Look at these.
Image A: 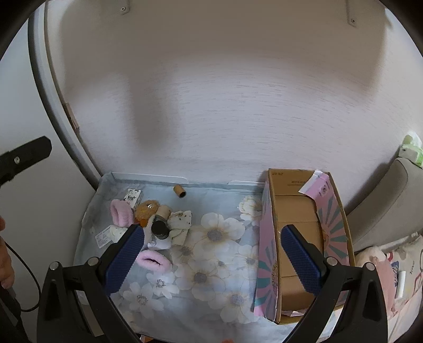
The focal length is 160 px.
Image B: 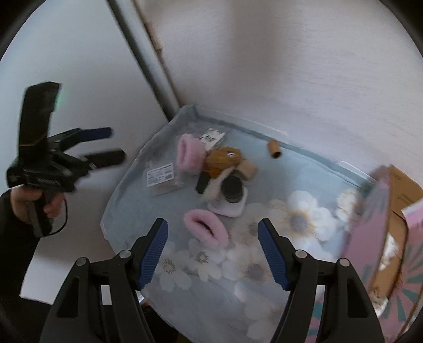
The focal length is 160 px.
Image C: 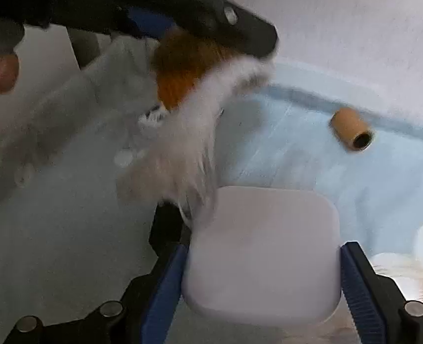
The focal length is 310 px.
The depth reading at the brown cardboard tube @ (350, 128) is 224 millimetres.
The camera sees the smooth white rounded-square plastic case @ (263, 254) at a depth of 114 millimetres.
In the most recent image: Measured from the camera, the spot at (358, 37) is 190 millimetres away.
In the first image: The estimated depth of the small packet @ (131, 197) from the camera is 409 millimetres.
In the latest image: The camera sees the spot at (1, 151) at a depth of 246 millimetres.
